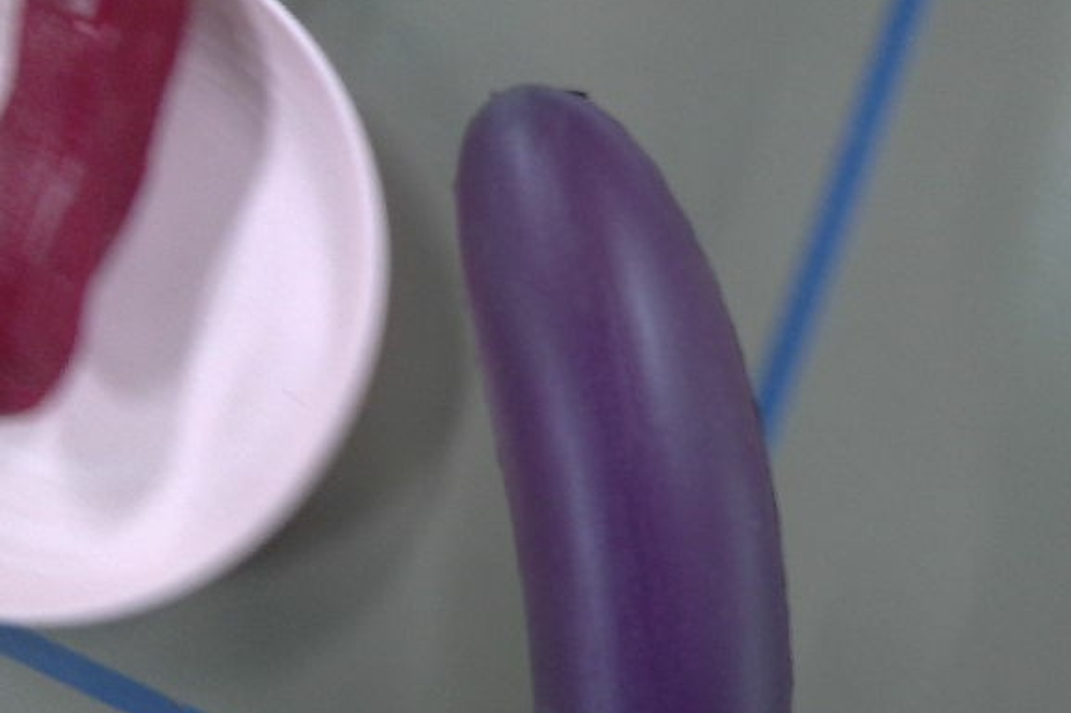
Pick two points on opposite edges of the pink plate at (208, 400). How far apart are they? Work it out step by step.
Actual size: about 17.1 cm
Edges: (85, 620), (333, 72)
Apparent size = sqrt((333 - 85)^2 + (620 - 72)^2) = 602 px
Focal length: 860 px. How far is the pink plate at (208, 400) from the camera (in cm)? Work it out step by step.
Distance from the camera = focal length * actual size / apparent size = 860 * 17.1 / 602 = 24.4 cm
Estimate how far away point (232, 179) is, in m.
0.267
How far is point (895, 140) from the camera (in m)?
0.261
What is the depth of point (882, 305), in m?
0.259
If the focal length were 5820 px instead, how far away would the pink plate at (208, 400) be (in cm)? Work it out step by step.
Distance from the camera = focal length * actual size / apparent size = 5820 * 17.1 / 602 = 165.3 cm
